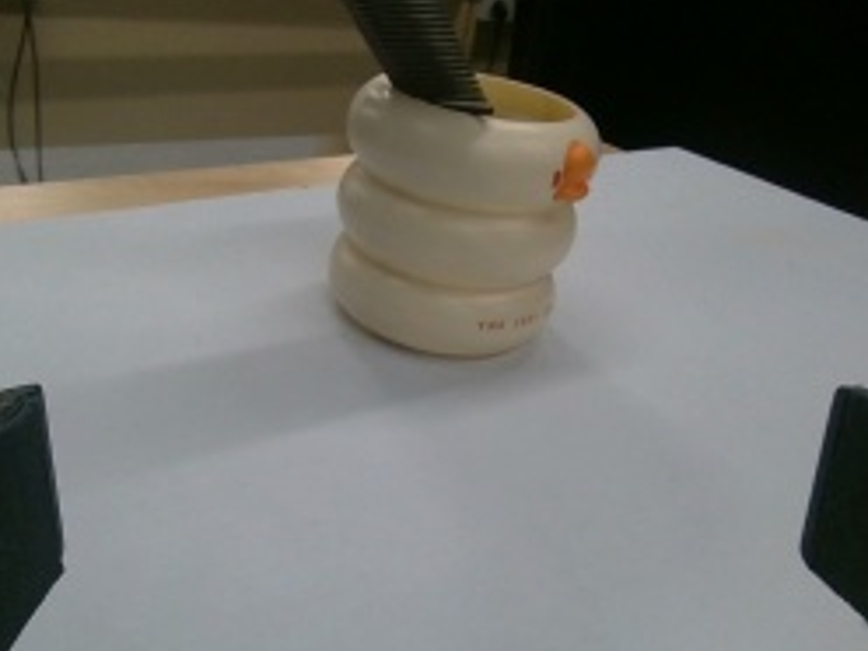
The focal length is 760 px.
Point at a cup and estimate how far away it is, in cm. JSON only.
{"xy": [460, 183], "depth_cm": 27.8}
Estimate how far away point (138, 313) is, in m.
0.326
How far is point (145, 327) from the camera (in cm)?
31.8
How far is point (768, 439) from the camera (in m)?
0.306
